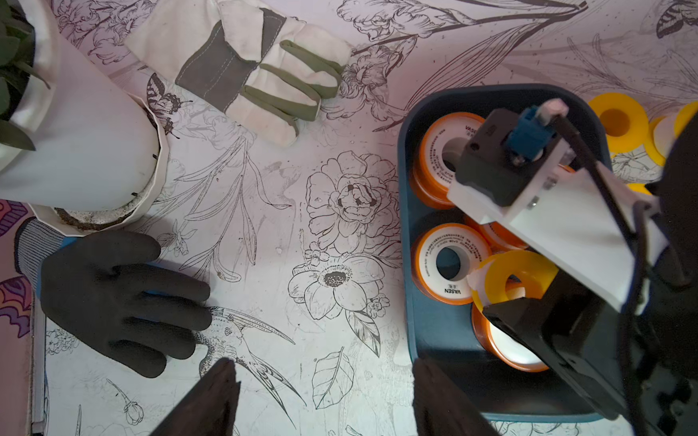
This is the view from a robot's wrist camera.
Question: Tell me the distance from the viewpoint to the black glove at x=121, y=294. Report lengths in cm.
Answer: 25.0 cm

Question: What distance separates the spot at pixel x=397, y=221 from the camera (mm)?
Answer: 295 mm

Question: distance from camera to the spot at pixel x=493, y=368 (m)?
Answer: 0.262 m

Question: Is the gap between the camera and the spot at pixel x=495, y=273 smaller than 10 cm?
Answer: no

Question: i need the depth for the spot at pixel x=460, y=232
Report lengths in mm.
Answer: 263 mm

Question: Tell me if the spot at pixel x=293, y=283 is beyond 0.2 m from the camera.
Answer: yes

